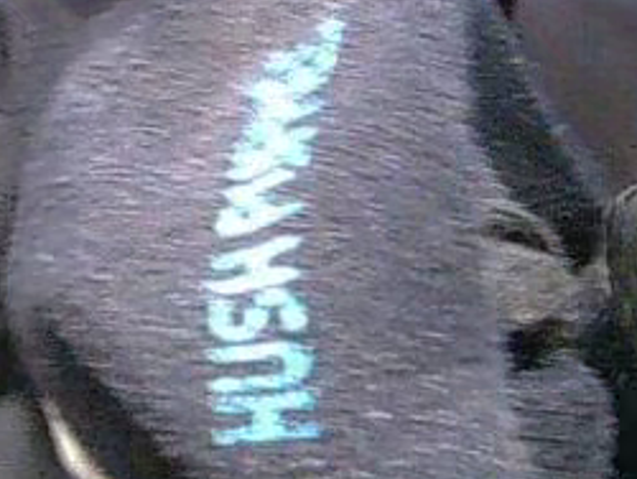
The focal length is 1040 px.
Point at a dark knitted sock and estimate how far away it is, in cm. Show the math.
Location: (258, 319)
Endpoints: (22, 346), (484, 233)
Size in the image = √((484 − 22)² + (346 − 233)²) = 476 px
Real size ≈ 4.4 cm
Depth = focal length × real size / size in the image = 1040 × 4.4 / 476 = 9.6 cm
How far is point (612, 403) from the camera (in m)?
0.092
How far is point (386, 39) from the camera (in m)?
0.111
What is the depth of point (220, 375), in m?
0.089
